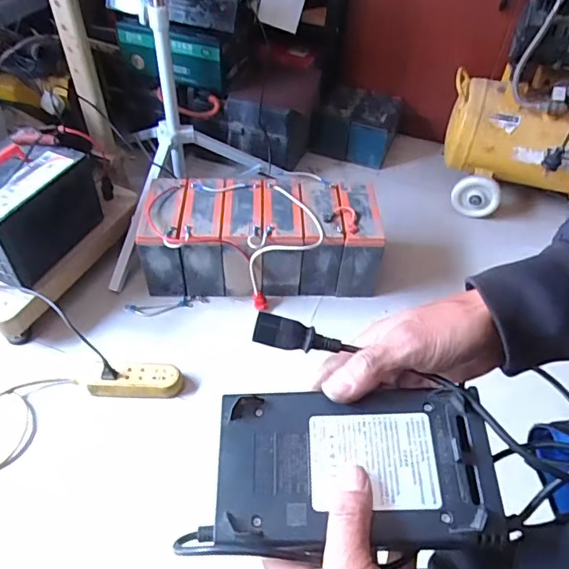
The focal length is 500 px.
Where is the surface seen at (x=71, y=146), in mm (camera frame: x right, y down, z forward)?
(-394, -255, 917)

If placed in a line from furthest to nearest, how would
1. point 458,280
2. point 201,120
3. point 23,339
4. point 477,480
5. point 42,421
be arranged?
1. point 201,120
2. point 458,280
3. point 23,339
4. point 42,421
5. point 477,480

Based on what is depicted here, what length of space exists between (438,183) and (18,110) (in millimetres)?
1007

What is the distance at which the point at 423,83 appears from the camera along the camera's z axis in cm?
141.2

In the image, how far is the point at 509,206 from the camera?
125.0cm

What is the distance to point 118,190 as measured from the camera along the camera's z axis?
1.08 metres

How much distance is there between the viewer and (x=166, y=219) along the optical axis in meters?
0.94

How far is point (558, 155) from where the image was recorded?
3.528ft

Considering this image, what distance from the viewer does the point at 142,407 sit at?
2.813 ft

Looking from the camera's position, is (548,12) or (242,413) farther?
(548,12)

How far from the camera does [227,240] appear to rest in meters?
0.90

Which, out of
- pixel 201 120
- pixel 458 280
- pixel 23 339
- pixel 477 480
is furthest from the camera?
pixel 201 120

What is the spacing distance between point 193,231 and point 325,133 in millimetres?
567

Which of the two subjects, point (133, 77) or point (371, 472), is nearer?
point (371, 472)

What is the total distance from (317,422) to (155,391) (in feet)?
1.89

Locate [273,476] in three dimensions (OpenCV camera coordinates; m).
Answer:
(-0.007, 0.123, 0.318)

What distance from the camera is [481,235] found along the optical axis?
3.880 ft

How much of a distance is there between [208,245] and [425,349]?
647 mm

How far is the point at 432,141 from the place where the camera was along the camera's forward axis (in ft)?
4.74

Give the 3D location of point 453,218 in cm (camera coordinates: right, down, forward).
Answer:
(41.5, -16.2, 122.1)

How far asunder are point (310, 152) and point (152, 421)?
836 mm

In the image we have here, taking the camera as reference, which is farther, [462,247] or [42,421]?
[462,247]

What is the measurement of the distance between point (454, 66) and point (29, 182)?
110.7 cm
